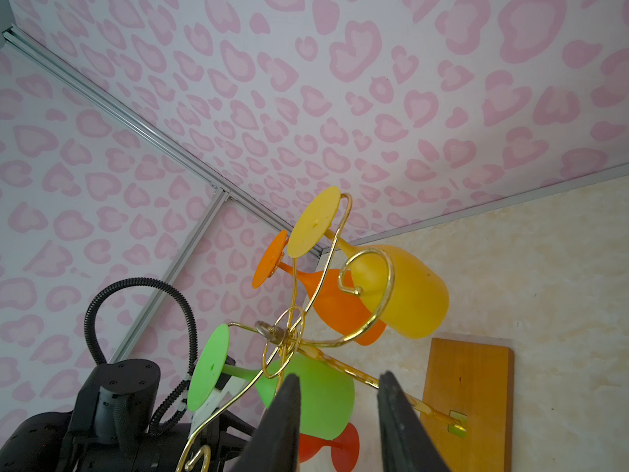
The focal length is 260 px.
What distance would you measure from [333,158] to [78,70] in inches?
27.16

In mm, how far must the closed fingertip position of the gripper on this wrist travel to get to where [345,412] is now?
255

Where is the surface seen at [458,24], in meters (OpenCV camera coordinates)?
(0.189, -0.258, 0.329)

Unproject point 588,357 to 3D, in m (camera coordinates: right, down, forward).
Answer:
(0.327, 0.135, 0.285)

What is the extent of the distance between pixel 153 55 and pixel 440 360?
2.592 ft

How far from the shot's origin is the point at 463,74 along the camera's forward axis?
36.9 centimetres

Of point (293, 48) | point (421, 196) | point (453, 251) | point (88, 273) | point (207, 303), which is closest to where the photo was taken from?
point (293, 48)

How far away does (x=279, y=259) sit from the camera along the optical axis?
1.011 ft

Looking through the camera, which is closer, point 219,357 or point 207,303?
point 219,357

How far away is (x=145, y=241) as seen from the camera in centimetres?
76.8

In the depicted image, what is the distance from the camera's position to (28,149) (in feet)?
2.231

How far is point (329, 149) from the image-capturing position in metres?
0.599

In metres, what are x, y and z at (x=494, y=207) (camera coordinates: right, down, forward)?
(0.356, -0.052, 0.489)

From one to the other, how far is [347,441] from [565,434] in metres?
0.344

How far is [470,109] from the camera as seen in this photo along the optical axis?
402mm

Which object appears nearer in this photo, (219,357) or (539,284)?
(219,357)

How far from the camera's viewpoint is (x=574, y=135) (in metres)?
0.364

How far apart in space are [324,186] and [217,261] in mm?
412

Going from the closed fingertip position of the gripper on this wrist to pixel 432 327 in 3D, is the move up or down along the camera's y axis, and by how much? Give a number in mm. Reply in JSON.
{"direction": "down", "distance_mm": 40}

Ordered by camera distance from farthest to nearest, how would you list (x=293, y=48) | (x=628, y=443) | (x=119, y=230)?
1. (x=119, y=230)
2. (x=293, y=48)
3. (x=628, y=443)

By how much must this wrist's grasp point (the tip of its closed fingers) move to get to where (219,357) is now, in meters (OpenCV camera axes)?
(-0.097, 0.058, 0.168)

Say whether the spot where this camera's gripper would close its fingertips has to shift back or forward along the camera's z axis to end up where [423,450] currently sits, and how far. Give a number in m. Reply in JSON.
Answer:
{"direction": "back", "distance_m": 0.035}

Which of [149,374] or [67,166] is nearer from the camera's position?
[149,374]

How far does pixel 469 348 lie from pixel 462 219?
260mm

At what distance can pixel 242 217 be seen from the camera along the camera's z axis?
0.922 metres

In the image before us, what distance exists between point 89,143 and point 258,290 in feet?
1.925

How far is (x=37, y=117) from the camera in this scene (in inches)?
27.46
